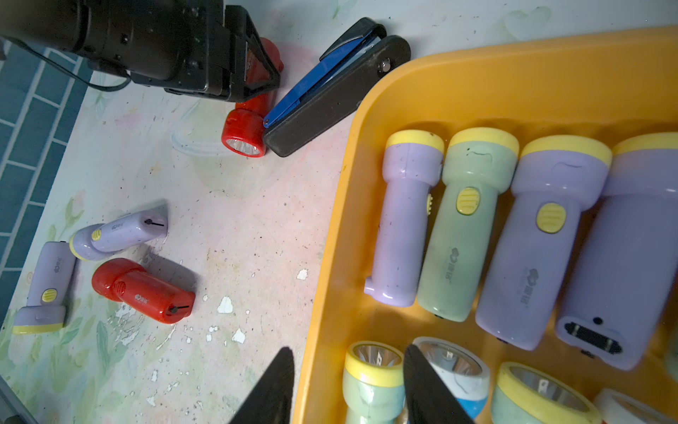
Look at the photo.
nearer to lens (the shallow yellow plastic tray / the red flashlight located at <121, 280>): the shallow yellow plastic tray
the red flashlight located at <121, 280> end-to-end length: 12.5 centimeters
